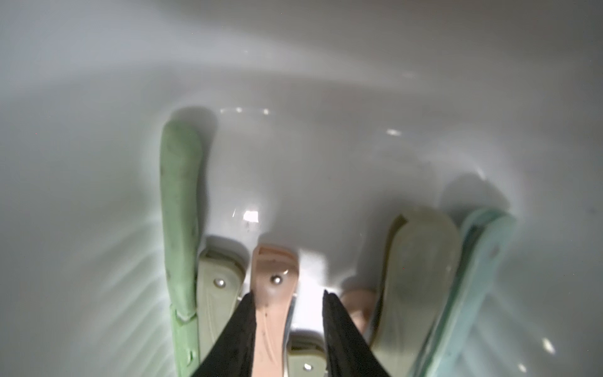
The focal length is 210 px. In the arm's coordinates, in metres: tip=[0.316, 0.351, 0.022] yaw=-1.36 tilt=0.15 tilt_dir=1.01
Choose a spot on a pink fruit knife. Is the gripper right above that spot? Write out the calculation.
Pink fruit knife: at (274, 293)
Spot straight below the gripper: (294, 300)
Offset right in the image ≈ -0.009 m
Offset up in the image ≈ 0.003 m
Image right, in the arm's axes = (cos(yaw), sin(yaw)) = (cos(-1.36), sin(-1.36)) = (0.209, -0.978)
Image up, in the arm's axes = (-sin(yaw), cos(yaw)) = (0.978, 0.209)
Move = offset right * image right + offset up * image up = -0.009 * (0.209, -0.978) + 0.003 * (0.978, 0.209) = (0.001, 0.009) m
Target = tip + move = (0.316, 0.351) + (0.001, 0.009) = (0.317, 0.360) m
Length of the move = sqrt(0.001^2 + 0.009^2) = 0.009 m
Lined up (within 0.02 m)? 0.009 < 0.02, so yes
